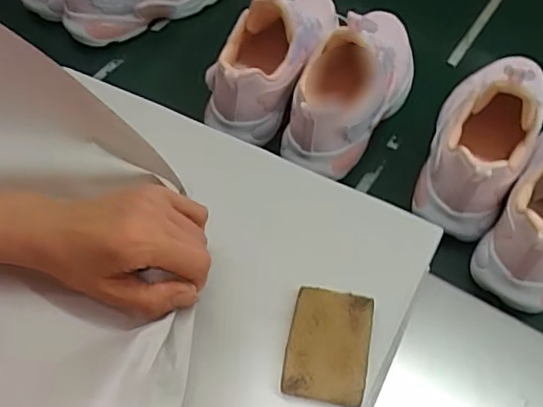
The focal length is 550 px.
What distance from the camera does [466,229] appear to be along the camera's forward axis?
478 mm

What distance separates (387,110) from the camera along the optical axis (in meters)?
0.56

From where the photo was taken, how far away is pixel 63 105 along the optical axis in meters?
0.39

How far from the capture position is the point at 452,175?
0.46m

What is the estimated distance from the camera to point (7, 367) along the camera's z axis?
331mm

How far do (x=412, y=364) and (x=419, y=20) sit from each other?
687 mm

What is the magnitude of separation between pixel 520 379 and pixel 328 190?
85.9cm

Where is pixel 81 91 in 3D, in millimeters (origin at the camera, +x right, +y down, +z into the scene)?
(-132, -78, 384)

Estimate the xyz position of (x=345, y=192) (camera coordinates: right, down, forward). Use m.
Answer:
(0.057, -0.008, 0.428)

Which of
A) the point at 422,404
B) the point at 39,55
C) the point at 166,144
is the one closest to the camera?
the point at 39,55

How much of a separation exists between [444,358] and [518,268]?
773mm

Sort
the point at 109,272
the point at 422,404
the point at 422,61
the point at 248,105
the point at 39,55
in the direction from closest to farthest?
the point at 109,272 < the point at 39,55 < the point at 248,105 < the point at 422,61 < the point at 422,404

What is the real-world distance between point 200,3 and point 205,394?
48.1 centimetres

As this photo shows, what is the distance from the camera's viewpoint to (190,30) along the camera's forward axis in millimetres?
655

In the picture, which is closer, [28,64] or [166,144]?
[28,64]

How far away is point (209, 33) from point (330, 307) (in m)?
0.41

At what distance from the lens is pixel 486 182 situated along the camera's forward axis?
1.461ft

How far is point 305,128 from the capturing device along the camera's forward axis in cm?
49.2

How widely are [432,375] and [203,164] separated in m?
0.90

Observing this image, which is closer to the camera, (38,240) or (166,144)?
(38,240)

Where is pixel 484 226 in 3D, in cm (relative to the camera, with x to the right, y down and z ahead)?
(18.3, 2.0, 47.7)

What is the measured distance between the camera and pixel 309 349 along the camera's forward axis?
0.34 meters
